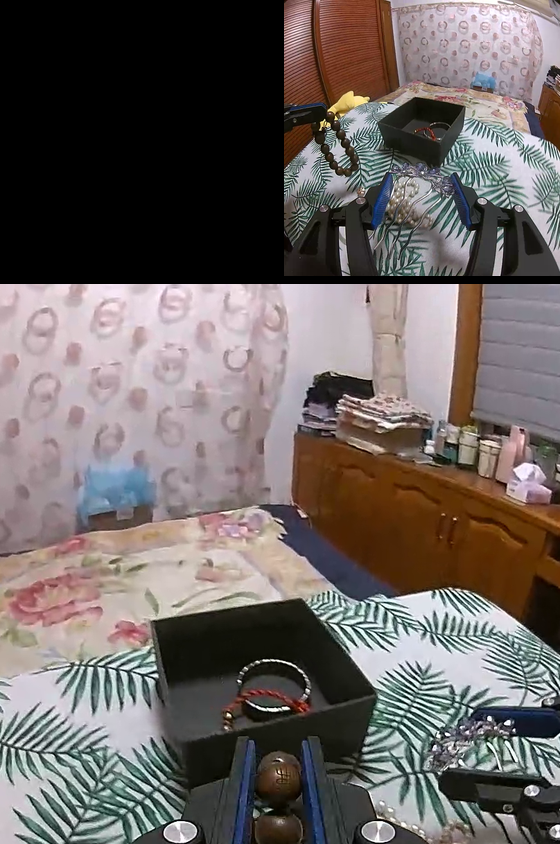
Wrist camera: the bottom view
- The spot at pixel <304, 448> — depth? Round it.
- about 2.3 m
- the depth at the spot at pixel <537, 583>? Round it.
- about 1.2 m
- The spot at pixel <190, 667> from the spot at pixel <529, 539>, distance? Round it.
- about 1.2 m
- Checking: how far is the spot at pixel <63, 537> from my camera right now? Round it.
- about 1.9 m
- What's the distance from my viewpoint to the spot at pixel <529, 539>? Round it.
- about 1.2 m
